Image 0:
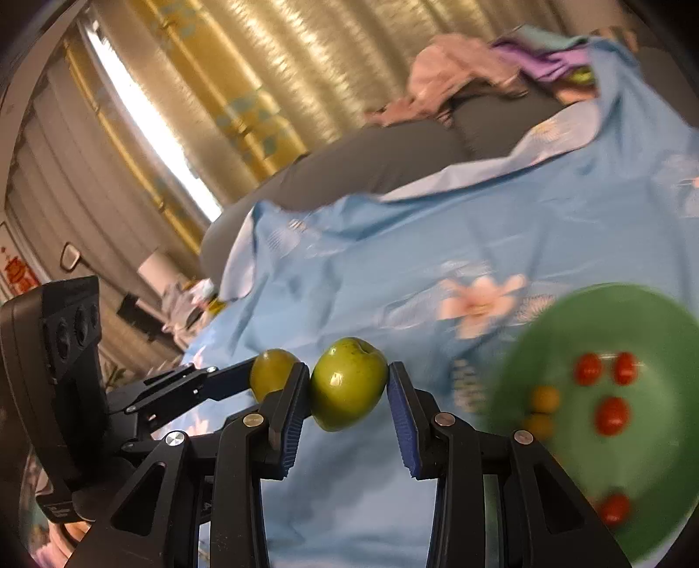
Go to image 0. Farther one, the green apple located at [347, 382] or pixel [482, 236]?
pixel [482, 236]
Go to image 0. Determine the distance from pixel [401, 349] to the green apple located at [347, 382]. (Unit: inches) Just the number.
8.3
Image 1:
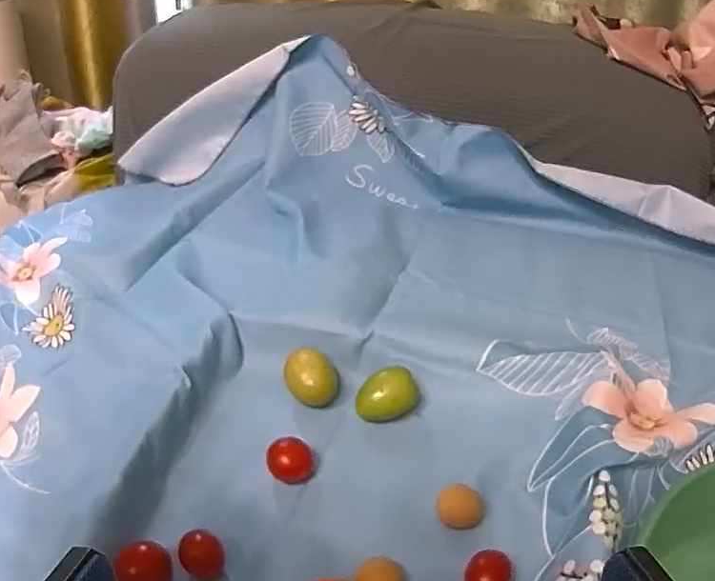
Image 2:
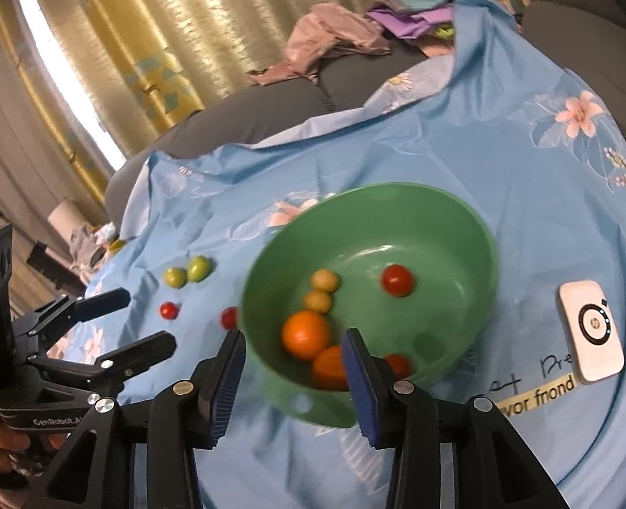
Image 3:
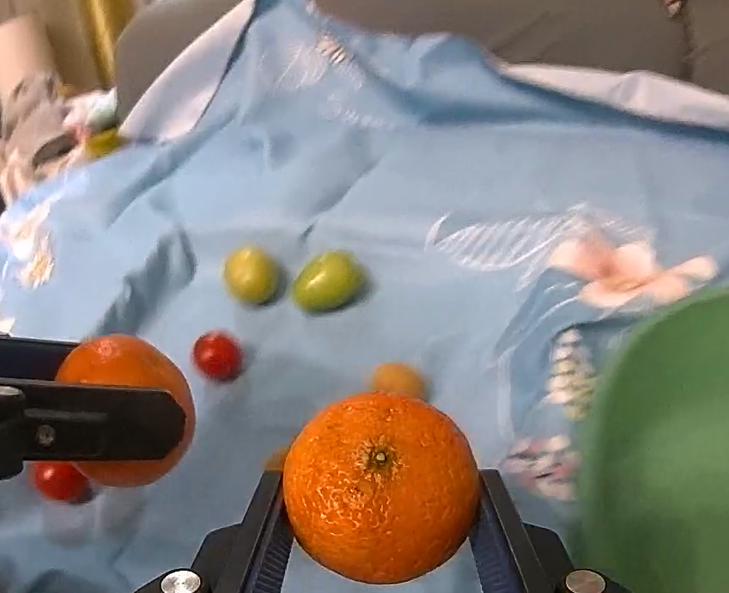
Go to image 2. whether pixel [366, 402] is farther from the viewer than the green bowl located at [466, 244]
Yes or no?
No.
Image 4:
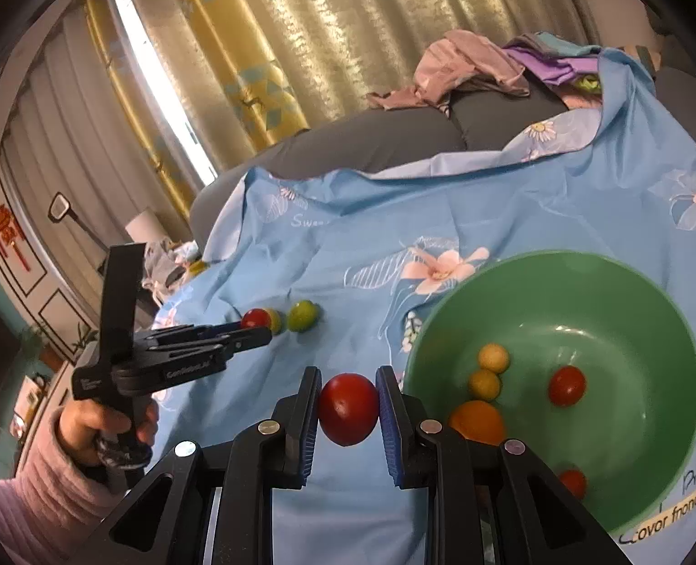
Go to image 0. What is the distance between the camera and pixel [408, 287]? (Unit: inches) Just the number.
14.7
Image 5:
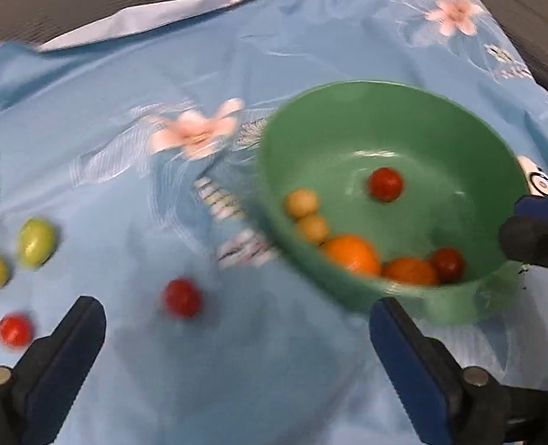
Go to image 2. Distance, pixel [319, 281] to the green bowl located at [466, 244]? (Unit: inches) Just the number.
5.9
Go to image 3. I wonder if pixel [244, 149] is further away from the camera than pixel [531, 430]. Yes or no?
Yes.
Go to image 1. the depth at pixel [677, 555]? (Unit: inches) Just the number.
10.6
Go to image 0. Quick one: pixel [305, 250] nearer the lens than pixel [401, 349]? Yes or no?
No.
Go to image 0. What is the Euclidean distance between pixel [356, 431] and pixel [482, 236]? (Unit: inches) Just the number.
12.6
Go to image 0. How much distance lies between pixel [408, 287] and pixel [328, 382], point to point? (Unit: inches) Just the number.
11.3
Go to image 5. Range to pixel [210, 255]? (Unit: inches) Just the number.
10.6
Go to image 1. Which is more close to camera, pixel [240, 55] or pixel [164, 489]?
pixel [164, 489]
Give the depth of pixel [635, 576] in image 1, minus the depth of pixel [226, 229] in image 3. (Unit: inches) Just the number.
-11.4
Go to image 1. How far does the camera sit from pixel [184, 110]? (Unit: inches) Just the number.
27.0
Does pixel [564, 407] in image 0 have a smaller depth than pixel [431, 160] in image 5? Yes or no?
Yes.
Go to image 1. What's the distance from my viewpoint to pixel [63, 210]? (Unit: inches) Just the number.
25.3
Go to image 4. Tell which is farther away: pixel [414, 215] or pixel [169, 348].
pixel [414, 215]
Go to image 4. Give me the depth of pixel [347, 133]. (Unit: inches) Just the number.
22.6
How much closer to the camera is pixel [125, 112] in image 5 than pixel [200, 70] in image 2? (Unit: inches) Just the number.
18.2
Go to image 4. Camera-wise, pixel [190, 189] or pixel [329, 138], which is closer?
pixel [329, 138]
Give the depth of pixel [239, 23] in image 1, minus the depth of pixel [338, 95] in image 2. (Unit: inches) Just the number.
5.2
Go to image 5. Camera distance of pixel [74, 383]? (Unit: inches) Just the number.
3.0
